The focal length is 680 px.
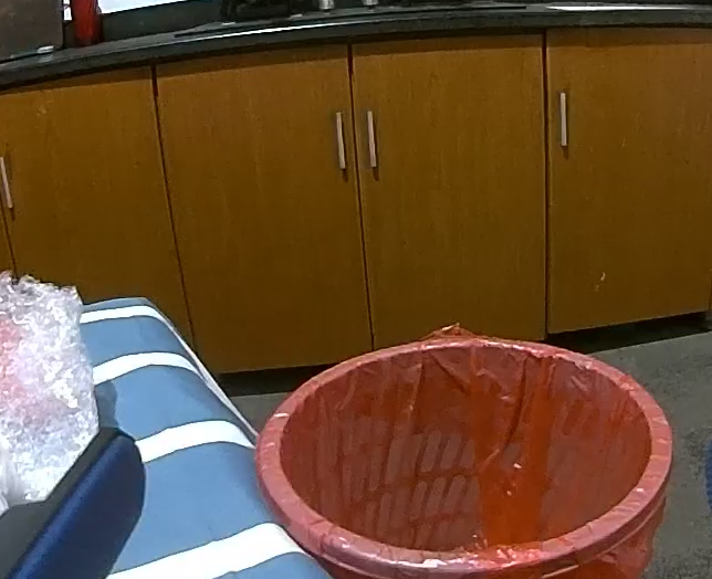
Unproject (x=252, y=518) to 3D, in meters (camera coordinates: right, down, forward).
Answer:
(-0.063, 0.136, 0.384)

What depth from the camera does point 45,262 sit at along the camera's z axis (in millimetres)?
1342

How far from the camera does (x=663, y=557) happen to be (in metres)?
0.891

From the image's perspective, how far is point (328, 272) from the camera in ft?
4.525

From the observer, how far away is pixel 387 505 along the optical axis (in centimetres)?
57.6

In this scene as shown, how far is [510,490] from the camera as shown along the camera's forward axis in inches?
22.93

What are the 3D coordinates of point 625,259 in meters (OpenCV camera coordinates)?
(0.582, -0.062, 1.394)

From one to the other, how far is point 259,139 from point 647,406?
98.6cm

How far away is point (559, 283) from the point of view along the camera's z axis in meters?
1.411

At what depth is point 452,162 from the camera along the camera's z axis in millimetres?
1301

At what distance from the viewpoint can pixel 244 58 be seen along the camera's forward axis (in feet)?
3.978

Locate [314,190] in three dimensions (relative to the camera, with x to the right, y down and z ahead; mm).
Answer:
(-82, -191, 1312)

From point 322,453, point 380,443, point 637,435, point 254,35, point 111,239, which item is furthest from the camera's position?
point 111,239

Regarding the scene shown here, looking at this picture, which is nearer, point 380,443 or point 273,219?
point 380,443

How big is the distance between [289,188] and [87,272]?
0.468m

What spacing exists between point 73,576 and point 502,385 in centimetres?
51.1

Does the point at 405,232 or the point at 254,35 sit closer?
the point at 254,35

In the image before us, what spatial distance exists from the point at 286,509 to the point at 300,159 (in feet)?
3.225

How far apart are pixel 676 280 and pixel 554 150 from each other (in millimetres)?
437

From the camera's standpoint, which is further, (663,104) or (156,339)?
(663,104)

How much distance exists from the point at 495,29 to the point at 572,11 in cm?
15.6

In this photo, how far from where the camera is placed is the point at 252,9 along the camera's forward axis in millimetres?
1430

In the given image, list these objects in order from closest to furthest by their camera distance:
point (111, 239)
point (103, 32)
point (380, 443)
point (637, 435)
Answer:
1. point (637, 435)
2. point (380, 443)
3. point (111, 239)
4. point (103, 32)
